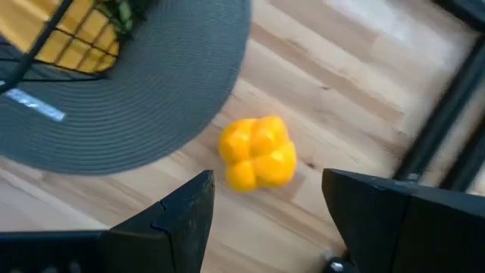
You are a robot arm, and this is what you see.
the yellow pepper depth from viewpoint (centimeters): 21.0
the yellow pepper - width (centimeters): 6.7
